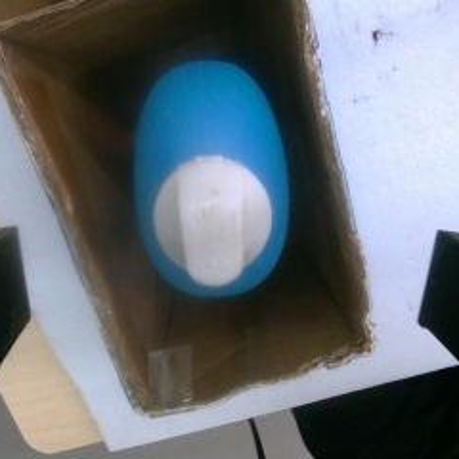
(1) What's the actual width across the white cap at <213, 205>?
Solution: About 31 millimetres across.
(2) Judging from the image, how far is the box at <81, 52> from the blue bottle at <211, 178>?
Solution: Looks like 123 millimetres.
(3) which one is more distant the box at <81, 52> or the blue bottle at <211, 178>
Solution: The farther one is the box.
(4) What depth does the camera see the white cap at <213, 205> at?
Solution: The white cap at <213, 205> sits about 106 millimetres away.
